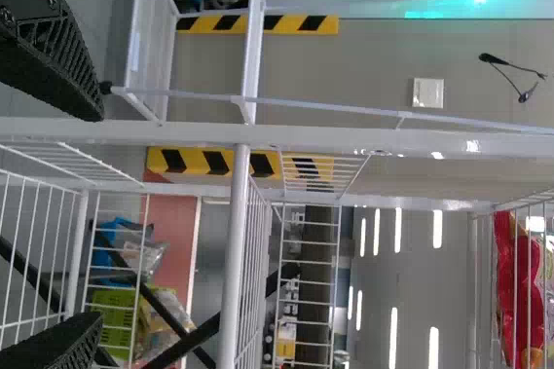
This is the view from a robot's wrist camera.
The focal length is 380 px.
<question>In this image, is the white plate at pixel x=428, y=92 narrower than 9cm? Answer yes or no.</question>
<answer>No.</answer>
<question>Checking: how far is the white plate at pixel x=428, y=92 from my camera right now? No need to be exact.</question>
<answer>Around 154cm.</answer>
